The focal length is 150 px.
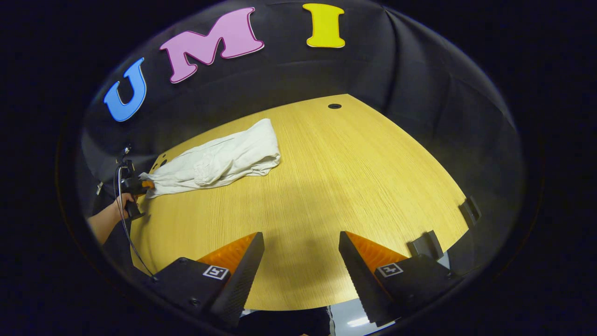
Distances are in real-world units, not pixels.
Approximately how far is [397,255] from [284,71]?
0.67m

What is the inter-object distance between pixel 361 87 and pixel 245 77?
530mm

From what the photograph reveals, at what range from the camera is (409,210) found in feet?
0.74

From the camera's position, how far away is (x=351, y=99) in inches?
22.82

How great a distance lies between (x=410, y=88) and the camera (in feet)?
1.42

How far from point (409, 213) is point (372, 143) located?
23.1 cm

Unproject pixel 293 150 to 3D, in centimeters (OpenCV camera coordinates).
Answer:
(-1.7, -6.5, 41.0)

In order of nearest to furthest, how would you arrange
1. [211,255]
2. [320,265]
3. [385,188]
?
[211,255]
[320,265]
[385,188]

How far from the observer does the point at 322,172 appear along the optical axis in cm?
33.8

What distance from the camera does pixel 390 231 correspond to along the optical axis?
0.21 meters

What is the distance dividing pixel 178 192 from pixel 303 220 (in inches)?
16.90

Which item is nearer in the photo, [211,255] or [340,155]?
[211,255]

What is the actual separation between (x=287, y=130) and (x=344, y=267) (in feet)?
1.51

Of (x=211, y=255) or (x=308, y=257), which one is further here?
(x=308, y=257)

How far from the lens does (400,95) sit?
1.633 ft

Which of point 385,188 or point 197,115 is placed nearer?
point 385,188

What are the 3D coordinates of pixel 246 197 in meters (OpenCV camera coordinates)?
(-0.122, 0.068, 0.328)

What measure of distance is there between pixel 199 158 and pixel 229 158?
0.20 meters

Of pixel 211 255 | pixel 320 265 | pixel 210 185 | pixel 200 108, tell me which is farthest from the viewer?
pixel 200 108

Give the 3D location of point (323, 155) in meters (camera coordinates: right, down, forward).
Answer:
(0.063, -0.047, 0.376)

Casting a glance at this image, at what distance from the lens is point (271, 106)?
2.023 feet

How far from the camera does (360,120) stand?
454mm

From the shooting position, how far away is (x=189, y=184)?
378 millimetres
